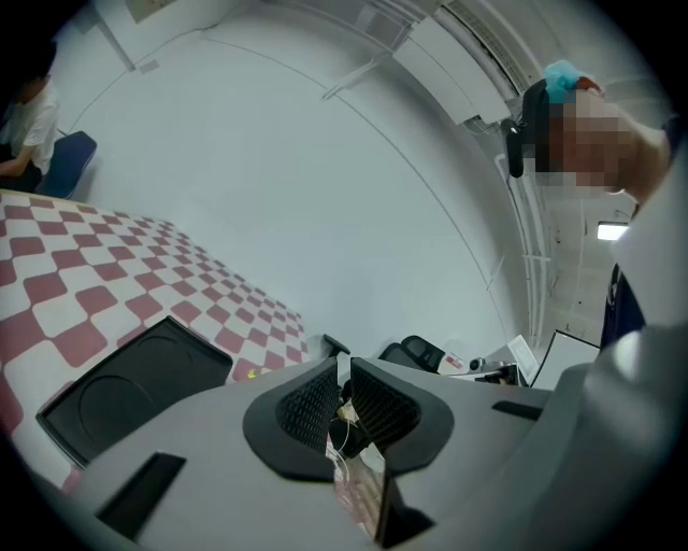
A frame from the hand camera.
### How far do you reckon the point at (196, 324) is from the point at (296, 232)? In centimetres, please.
It comes to 70.8 centimetres.

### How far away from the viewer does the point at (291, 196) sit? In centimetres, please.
Close to 86.5 centimetres.

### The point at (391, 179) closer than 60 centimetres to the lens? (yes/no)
No.

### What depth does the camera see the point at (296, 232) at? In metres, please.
It's roughly 0.907 metres from the lens.

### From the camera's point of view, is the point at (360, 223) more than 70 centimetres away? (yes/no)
Yes.

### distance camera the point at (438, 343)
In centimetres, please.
146.0 centimetres, roughly.

